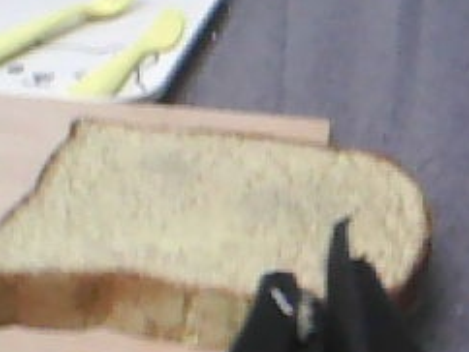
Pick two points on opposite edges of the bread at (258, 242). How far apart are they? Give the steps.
Actual size ~ 13.9 cm
Opposite edges: (2, 220), (425, 257)
Size in the image = sqrt((425 - 2)**2 + (257 - 220)**2) = 425 px
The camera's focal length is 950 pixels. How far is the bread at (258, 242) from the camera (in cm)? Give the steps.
Depth = focal length * actual size / size in the image = 950 * 13.9 / 425 = 31.1 cm
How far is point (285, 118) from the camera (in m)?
0.445
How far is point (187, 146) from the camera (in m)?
0.375
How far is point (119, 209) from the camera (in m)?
0.326
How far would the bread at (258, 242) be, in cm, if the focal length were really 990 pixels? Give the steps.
Depth = focal length * actual size / size in the image = 990 * 13.9 / 425 = 32.4 cm
